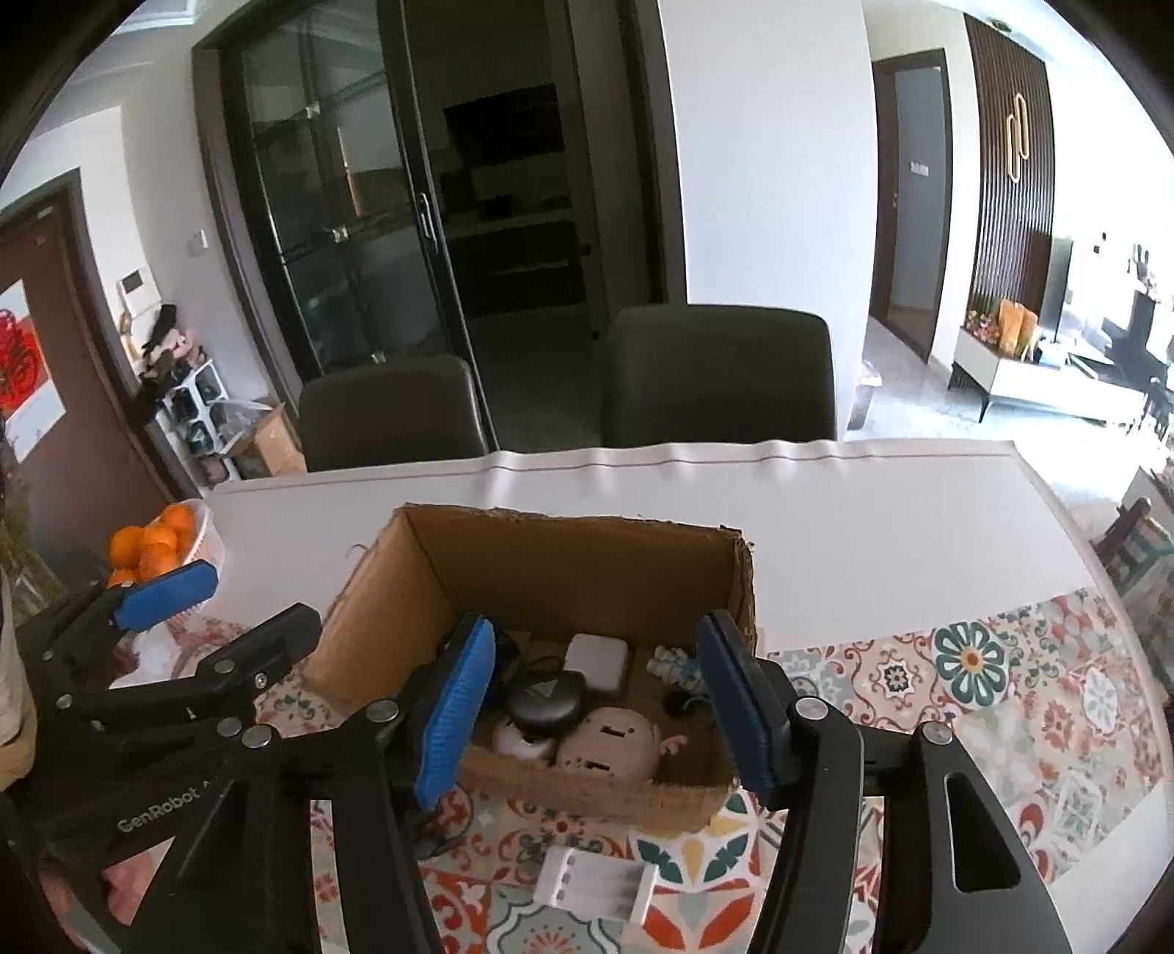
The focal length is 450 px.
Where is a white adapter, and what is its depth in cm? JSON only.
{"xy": [597, 655], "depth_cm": 33.0}
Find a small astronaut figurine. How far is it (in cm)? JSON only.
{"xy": [673, 666], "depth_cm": 31.8}
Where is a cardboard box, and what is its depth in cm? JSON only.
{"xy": [587, 565], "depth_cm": 29.4}
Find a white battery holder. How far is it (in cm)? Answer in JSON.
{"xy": [597, 880], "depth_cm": 22.5}
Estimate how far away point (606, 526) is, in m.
0.270
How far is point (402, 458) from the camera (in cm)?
65.8
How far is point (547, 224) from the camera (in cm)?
267.6
